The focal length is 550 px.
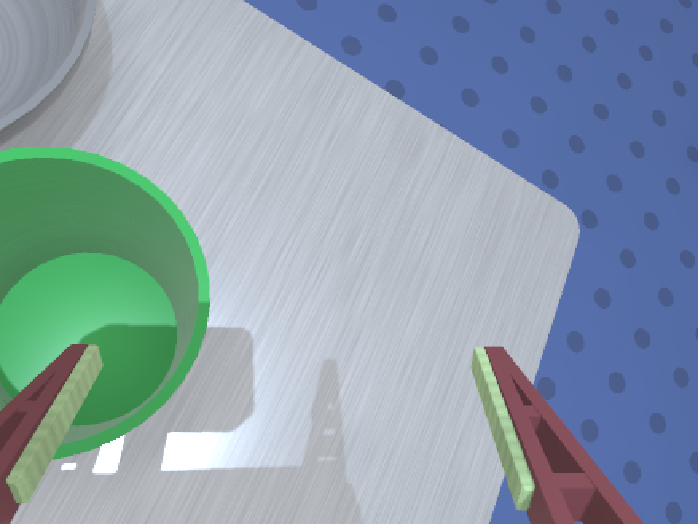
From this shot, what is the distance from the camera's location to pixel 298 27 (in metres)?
0.29

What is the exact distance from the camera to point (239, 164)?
0.27 meters

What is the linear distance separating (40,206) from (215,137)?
4.34 inches

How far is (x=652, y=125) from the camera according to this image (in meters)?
0.37

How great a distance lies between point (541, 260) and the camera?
31.4 centimetres

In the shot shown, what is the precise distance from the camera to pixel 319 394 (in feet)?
0.83

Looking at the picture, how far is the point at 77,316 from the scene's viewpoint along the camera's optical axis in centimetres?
22.1

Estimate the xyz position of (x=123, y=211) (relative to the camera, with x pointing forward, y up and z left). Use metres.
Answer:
(0.170, 0.016, 0.071)

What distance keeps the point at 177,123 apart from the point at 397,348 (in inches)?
5.93

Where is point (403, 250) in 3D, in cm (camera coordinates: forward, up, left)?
(28.5, 0.6, -2.8)

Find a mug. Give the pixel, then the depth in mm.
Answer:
(15, 305), 214 mm

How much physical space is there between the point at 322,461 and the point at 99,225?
0.456ft

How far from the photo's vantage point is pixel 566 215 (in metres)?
0.33

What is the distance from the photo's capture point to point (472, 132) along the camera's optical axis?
1.046ft
